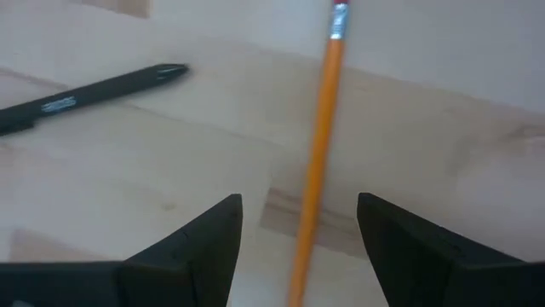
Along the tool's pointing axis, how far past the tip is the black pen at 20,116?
5.4 cm
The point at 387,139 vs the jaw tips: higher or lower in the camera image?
higher
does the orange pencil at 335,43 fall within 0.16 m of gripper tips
yep
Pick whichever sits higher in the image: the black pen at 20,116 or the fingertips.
the black pen at 20,116
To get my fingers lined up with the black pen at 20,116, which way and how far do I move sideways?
left: 15.2 cm
